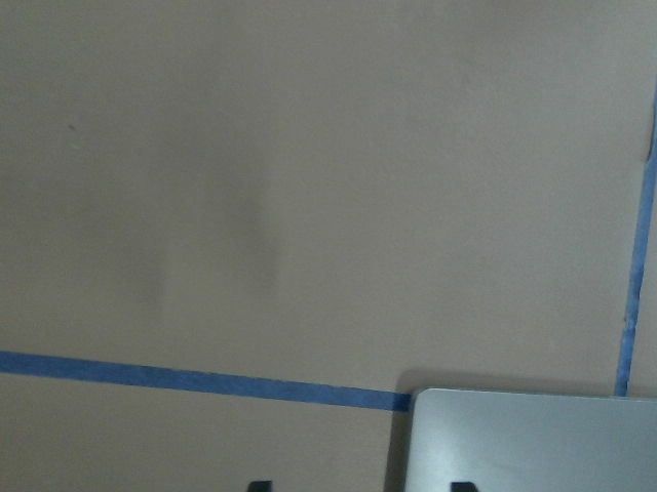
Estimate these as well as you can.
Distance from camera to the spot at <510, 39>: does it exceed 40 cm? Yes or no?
No.
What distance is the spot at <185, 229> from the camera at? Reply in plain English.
Measured from the camera, the spot at <185, 229> is 23.3 cm away.
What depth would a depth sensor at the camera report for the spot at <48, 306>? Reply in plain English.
From the viewpoint of this photo, the spot at <48, 306> is 22.0 cm away.
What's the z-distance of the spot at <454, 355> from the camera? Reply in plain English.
The z-distance from the camera to the spot at <454, 355> is 26.7 cm.
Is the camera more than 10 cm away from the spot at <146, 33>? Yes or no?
Yes.
